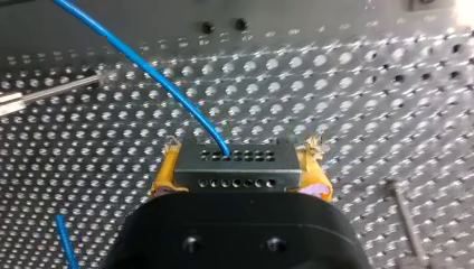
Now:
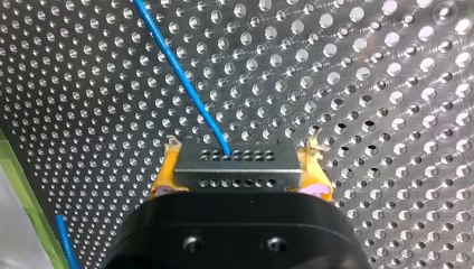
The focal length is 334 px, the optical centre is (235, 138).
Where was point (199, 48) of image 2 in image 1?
[75, 165]
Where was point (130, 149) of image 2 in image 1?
[22, 224]
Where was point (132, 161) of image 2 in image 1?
[24, 233]
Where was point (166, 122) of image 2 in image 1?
[51, 209]
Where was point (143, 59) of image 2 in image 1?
[35, 165]
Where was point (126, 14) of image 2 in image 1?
[24, 135]
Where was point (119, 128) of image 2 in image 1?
[15, 207]
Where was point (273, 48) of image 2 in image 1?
[124, 175]
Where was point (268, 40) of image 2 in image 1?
[121, 170]
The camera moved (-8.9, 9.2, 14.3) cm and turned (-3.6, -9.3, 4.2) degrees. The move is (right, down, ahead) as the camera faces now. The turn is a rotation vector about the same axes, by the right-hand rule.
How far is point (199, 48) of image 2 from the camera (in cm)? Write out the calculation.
Same point in image 1: (75, 165)
Lens distortion: small
With the camera's turn undone = (75, 165) rotated by (3.6, 9.3, -4.2) degrees = (139, 152)
Parallax in y = 152 - 48 = 104 px
Pixels from centre = 152 - 138 = 14 px
Depth = (focal length * move down - pixels from centre * move ahead) / parallax = (334 * 9.2 - 14 * 14.3) / 104 = (3072.8 - 200.2) / 104 = 2872.6 / 104 = 27.6 cm
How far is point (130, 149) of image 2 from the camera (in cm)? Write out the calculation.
Same point in image 1: (22, 224)
Lens distortion: small
With the camera's turn undone = (22, 224) rotated by (3.6, 9.3, -4.2) degrees = (99, 208)
Parallax in y = 208 - 149 = 59 px
Pixels from centre = 208 - 138 = 70 px
Depth = (focal length * move down - pixels from centre * move ahead) / parallax = (334 * 9.2 - 70 * 14.3) / 59 = (3072.8 - 1001) / 59 = 2071.8 / 59 = 35.1 cm
